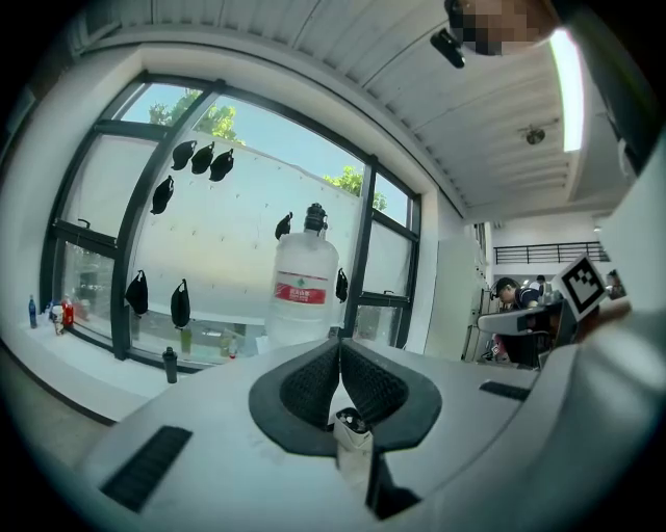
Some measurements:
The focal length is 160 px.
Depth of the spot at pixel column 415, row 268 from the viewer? Around 182 cm
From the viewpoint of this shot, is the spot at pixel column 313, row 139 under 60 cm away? No
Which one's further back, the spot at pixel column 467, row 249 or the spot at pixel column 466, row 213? The spot at pixel column 466, row 213
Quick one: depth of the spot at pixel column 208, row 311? Around 81 cm
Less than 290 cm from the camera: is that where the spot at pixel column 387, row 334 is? Yes
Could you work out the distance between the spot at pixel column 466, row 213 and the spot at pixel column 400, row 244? Around 196 cm
